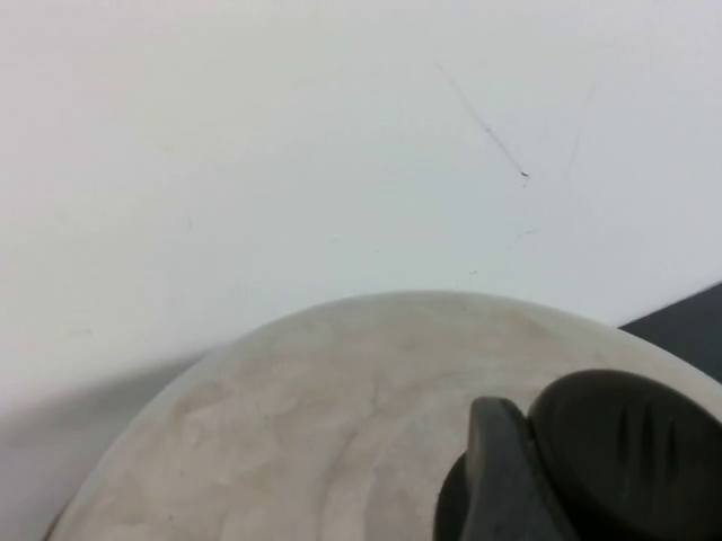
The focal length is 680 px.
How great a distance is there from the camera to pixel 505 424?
100 mm

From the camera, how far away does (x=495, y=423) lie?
0.330 ft

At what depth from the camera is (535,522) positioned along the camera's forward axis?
0.248 ft

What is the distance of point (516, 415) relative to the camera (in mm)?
104

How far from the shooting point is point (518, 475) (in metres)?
0.086
